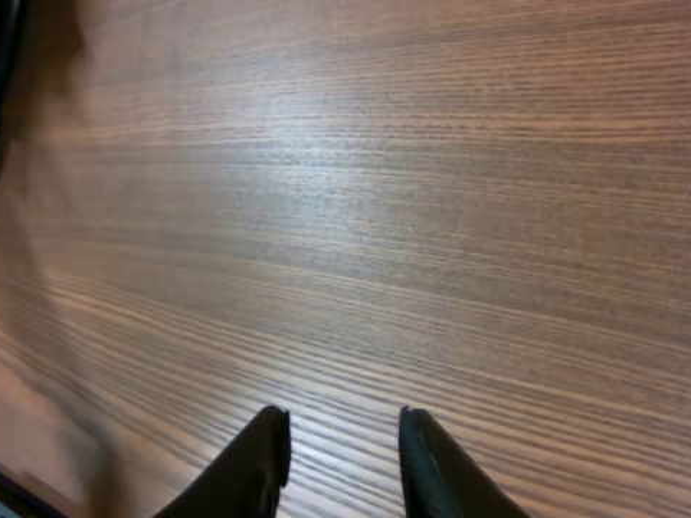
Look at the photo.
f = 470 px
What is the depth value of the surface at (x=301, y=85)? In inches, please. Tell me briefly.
11.5 in from the camera.
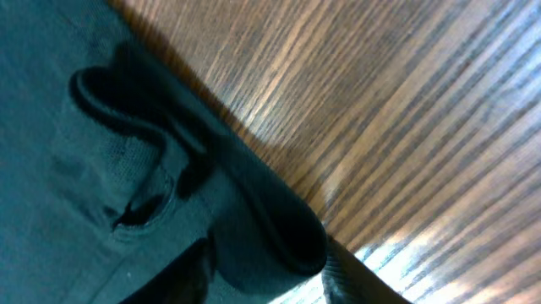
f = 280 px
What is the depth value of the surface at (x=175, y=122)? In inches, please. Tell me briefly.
3.6 in from the camera.
